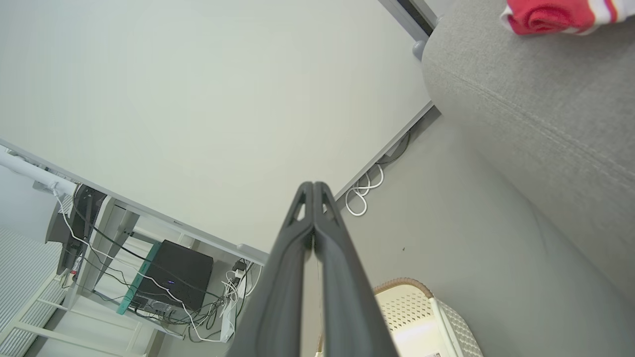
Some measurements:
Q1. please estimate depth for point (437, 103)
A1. 0.426 metres

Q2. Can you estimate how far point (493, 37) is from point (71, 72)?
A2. 0.910 metres

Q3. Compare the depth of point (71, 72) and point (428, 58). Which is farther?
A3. point (71, 72)

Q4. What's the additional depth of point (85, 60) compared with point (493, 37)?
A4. 0.336 metres

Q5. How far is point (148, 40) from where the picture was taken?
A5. 0.584 metres

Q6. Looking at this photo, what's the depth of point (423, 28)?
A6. 0.633 metres

